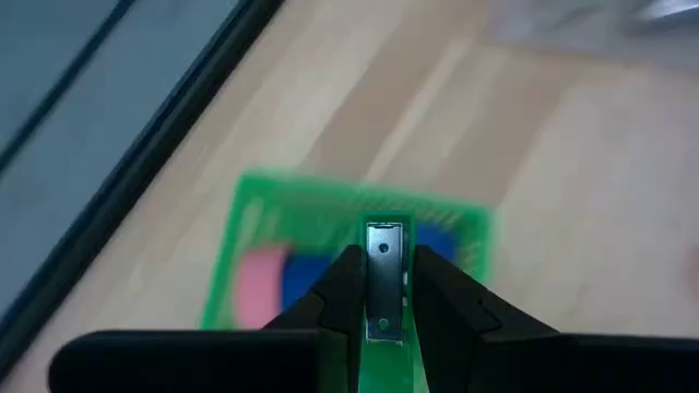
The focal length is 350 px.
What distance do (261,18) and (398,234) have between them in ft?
0.919

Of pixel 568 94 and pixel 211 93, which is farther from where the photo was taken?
pixel 211 93

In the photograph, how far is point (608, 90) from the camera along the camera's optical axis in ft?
0.850

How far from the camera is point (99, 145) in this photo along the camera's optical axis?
87.8 centimetres

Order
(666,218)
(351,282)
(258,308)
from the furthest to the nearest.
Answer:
(666,218)
(258,308)
(351,282)

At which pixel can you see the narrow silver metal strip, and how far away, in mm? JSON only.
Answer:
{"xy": [382, 242], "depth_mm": 100}

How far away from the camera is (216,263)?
0.866 feet

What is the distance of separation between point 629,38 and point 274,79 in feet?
0.910

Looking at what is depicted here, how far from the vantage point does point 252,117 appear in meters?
0.289

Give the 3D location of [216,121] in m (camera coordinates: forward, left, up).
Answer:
(0.292, 0.113, 0.065)

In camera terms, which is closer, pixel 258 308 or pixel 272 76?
pixel 258 308

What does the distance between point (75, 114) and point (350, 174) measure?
101.5cm

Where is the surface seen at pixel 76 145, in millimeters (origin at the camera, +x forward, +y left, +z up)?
(894, 706, 139)

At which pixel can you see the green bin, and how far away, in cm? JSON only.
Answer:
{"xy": [260, 207], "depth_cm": 27.0}

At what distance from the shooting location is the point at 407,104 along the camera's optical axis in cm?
27.6

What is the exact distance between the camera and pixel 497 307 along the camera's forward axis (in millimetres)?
67

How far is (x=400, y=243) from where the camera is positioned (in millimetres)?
99

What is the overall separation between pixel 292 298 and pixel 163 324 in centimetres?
13.0

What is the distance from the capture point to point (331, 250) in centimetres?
25.5
